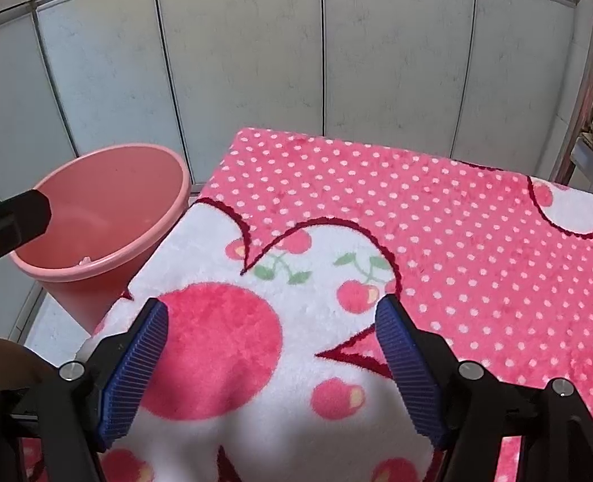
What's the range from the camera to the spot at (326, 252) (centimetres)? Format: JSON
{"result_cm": 28.3}

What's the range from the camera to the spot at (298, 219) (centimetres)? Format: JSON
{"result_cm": 31.0}

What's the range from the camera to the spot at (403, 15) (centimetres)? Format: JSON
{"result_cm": 68.1}

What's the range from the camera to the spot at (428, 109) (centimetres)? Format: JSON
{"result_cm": 86.3}

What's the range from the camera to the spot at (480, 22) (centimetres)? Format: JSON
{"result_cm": 67.3}

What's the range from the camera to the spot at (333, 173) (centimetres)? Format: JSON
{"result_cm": 35.3}

